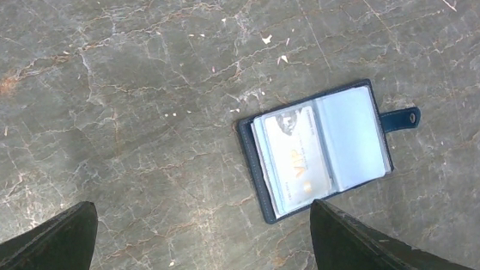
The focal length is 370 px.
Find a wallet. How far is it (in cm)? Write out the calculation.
Pixel: (313, 142)
Edges: (318, 94), (350, 188)
Size in the image = √((350 − 318)² + (188 − 94)²) = 99 px
Actual size ≈ 10.0 cm
Depth = focal length × actual size ÷ size in the image = 370 × 10.0 ÷ 99 = 37.4 cm
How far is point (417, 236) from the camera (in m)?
0.417
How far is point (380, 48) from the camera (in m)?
0.399
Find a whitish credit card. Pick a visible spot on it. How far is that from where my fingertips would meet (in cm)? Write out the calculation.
Where the fingertips would meet: at (201, 209), depth ≈ 14.9 cm
Whitish credit card: at (290, 126), depth ≈ 35.2 cm
Forward = object depth − fingertip depth = 35.2 − 14.9 = 20.3 cm
Right of the fingertips ≈ 8.1 cm
Down from the fingertips ≈ -5.3 cm
Straight-line distance = √(forward² + right² + down²) = √(20.3² + 8.1² + (-5.3)²) = 22.5 cm
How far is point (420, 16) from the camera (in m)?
0.416
